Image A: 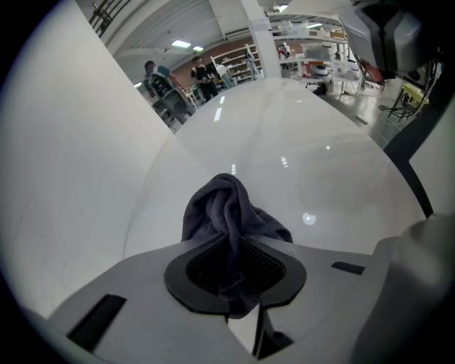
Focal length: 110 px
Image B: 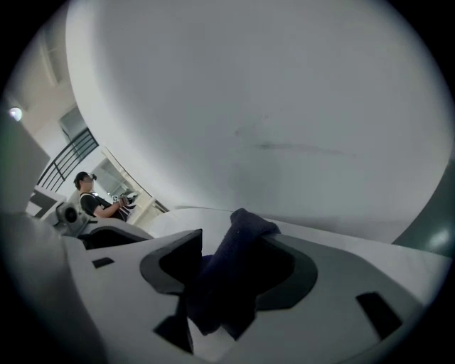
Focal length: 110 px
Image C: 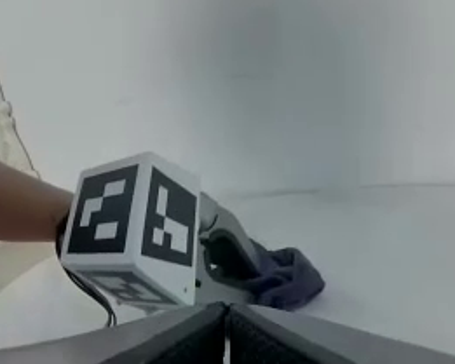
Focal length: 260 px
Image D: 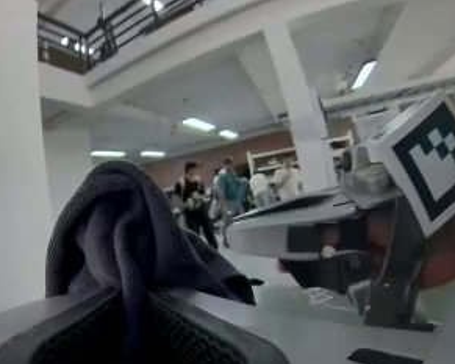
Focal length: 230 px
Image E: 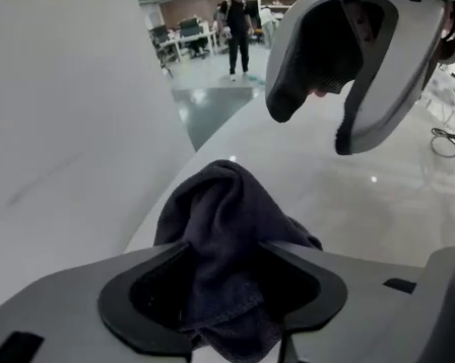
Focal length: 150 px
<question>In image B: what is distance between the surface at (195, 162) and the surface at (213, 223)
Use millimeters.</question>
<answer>133 millimeters</answer>
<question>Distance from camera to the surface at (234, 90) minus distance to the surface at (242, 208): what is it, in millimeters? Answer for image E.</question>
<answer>1942 millimeters</answer>
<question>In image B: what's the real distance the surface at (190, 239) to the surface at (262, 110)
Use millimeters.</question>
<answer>104 millimeters</answer>
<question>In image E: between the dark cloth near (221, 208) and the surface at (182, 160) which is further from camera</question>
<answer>The surface at (182, 160)</answer>
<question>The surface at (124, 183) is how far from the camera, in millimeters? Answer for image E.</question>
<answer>125 millimeters</answer>
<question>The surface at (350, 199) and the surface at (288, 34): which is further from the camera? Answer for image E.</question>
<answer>The surface at (350, 199)</answer>
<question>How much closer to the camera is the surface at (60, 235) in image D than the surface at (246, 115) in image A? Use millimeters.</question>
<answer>161 millimeters</answer>
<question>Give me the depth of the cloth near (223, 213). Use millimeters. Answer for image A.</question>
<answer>97 millimeters</answer>
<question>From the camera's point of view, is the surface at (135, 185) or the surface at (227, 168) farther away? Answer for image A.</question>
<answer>The surface at (135, 185)</answer>
